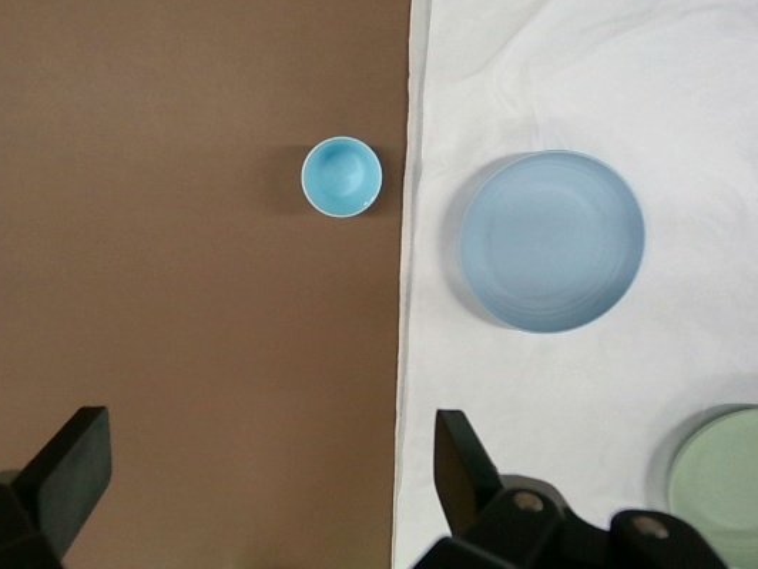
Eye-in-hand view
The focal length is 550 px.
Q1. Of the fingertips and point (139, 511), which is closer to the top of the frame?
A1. the fingertips

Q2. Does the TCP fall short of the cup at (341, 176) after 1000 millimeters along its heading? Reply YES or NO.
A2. NO

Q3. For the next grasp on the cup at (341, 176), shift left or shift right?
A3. right

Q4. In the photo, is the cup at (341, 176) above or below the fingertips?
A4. above

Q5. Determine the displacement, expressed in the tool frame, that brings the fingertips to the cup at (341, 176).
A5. right 47 millimeters, up 85 millimeters, forward 439 millimeters

